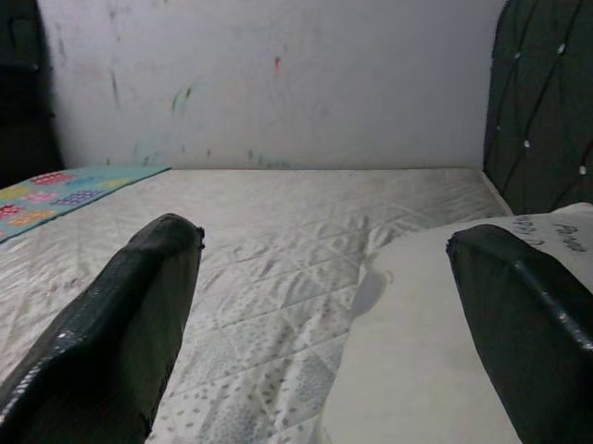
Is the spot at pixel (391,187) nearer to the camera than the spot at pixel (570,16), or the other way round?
The spot at pixel (570,16).
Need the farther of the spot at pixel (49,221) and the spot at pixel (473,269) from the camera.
The spot at pixel (49,221).
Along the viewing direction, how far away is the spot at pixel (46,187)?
148.4 centimeters.
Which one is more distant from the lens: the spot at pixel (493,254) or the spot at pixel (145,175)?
The spot at pixel (145,175).
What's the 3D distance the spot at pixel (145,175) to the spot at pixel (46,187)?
37.4 centimeters.
